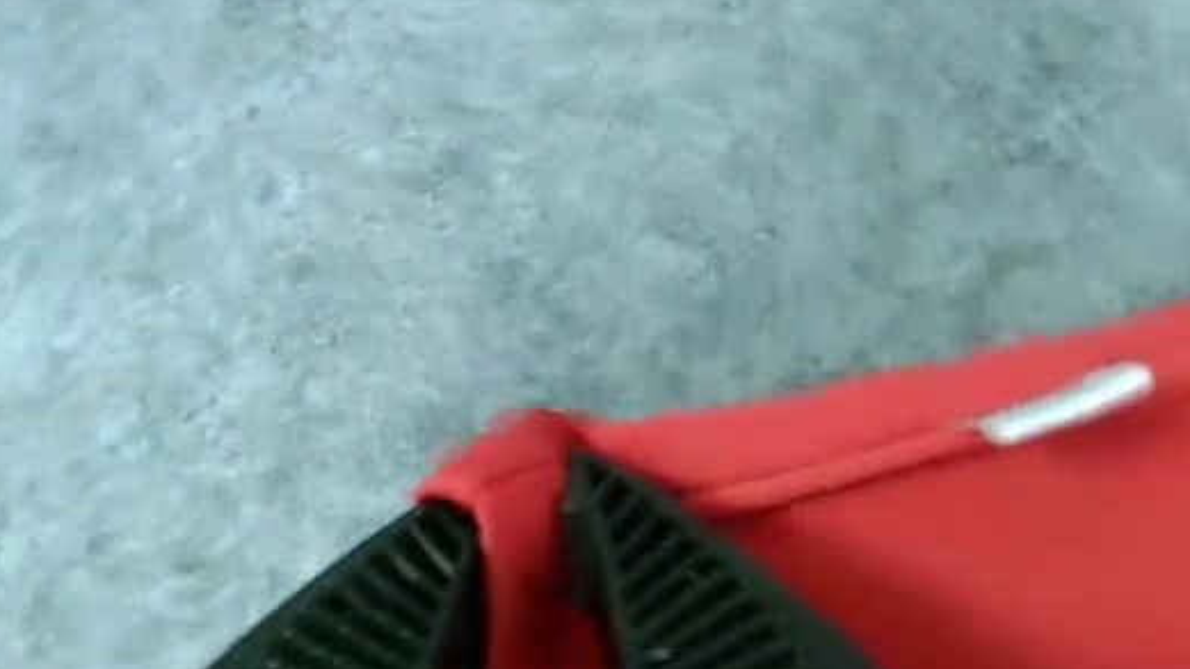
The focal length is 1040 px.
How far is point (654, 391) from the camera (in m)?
0.112
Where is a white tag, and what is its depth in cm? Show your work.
Pixel: (1067, 402)
Edge pixels: (988, 439), (1152, 370)
Span in pixels = √((1152 − 988)² + (439 − 370)²) = 178 px
Actual span ≈ 1.7 cm
Distance from the camera = focal length × actual span / span in pixels = 1040 × 1.7 / 178 = 9.9 cm
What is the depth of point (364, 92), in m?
0.125
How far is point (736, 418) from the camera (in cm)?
10.9
